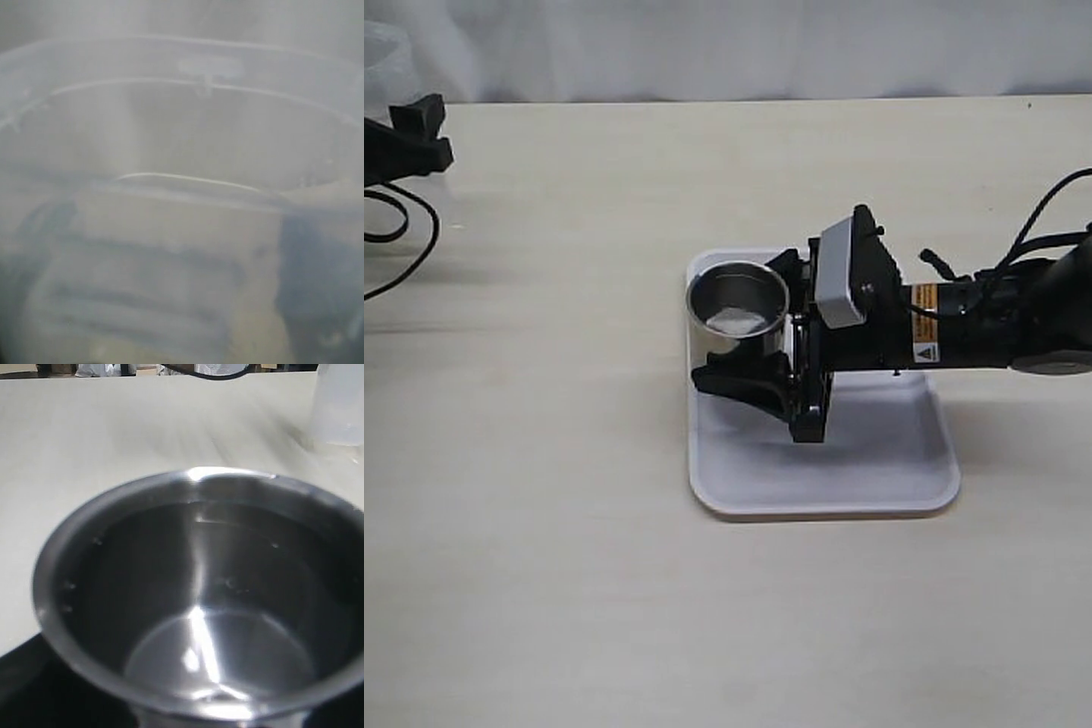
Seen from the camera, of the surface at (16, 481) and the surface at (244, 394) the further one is the surface at (244, 394).
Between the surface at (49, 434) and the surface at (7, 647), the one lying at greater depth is the surface at (49, 434).
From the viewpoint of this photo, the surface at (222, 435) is 42.1 cm away.
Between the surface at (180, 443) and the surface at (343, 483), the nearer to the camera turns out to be the surface at (343, 483).
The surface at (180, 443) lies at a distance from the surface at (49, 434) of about 14.2 cm.
